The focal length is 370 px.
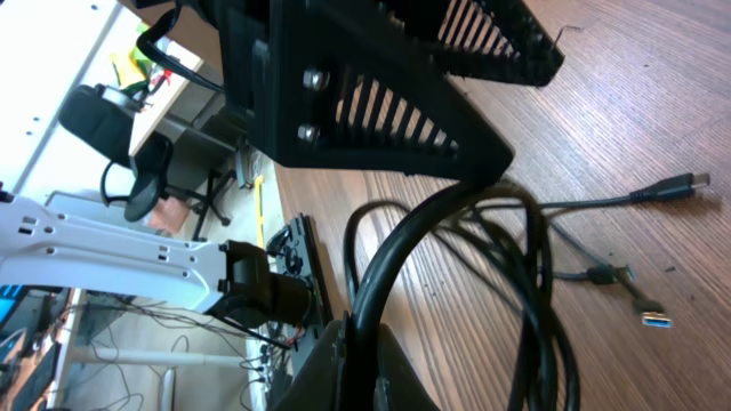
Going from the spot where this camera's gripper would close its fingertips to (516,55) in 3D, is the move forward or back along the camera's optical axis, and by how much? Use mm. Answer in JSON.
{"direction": "forward", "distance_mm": 60}

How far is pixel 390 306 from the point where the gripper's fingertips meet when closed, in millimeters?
365

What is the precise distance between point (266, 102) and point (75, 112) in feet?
8.284

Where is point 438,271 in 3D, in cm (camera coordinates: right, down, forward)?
(8.6, 7.5, 41.9)

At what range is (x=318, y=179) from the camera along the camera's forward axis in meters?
0.627

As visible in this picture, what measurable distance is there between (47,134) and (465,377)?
2.764 m

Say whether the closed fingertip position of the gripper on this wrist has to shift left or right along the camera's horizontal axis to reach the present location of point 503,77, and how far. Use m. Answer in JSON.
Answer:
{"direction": "right", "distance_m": 0.063}

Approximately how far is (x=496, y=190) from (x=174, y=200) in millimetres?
2967

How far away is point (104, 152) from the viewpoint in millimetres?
2112

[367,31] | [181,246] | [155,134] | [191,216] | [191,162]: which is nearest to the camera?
[367,31]

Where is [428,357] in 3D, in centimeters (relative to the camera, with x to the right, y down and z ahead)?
(7.1, 16.3, 39.3)

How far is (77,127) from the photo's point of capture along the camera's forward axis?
204.9cm

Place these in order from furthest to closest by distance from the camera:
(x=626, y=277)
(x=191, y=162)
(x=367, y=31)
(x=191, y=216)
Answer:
(x=191, y=216)
(x=191, y=162)
(x=626, y=277)
(x=367, y=31)

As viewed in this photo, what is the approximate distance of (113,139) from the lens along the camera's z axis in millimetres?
2115

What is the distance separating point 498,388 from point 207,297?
30.0 cm

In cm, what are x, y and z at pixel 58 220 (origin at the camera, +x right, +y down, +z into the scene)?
(-26.0, 1.4, 31.5)

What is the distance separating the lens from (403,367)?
6.8cm

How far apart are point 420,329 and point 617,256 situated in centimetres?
20.4

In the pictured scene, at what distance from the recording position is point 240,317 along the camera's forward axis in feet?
1.371

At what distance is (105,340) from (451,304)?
10.280ft

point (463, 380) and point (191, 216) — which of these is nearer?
point (463, 380)

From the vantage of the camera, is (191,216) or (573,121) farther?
(191,216)

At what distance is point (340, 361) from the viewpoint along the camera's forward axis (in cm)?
7.2

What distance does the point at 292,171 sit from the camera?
688mm

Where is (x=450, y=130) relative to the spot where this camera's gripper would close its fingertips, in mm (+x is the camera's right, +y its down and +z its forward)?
(25, -56, 11)

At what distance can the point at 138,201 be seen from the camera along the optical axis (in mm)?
2334

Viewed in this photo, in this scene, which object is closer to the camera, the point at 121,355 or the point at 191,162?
the point at 121,355
